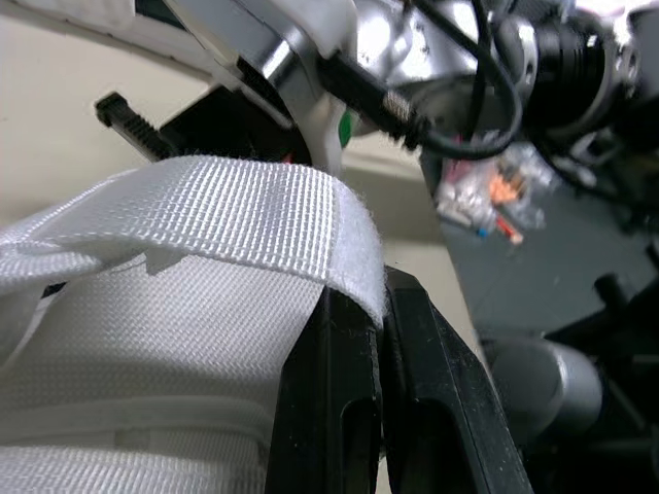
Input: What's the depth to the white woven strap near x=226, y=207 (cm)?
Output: about 6.7 cm
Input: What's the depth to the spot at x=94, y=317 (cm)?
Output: about 9.6 cm
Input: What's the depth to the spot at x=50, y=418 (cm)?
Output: about 8.7 cm
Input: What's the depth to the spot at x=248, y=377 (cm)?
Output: about 9.7 cm
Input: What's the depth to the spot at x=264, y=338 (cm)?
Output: about 10.7 cm
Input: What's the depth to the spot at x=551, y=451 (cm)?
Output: about 32.4 cm
